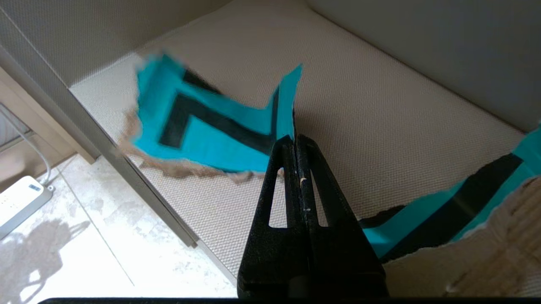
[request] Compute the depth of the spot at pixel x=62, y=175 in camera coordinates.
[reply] 29.3 inches
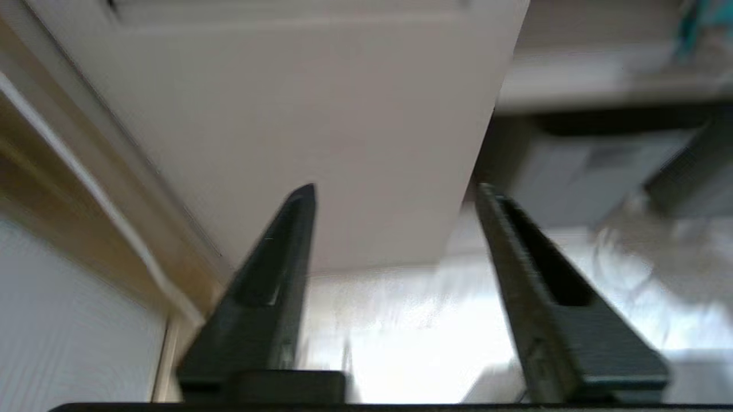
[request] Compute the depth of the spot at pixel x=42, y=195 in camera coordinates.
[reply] 14.7 inches
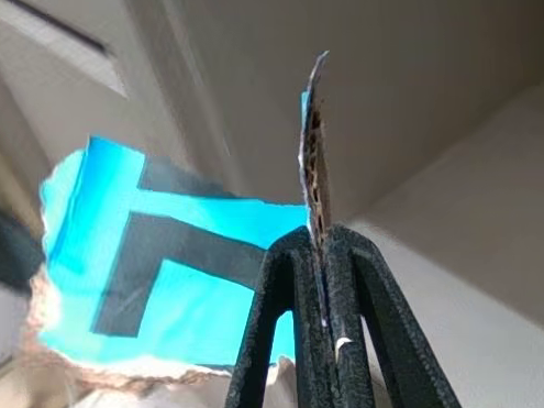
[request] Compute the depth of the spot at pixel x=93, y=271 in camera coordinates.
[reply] 7.6 inches
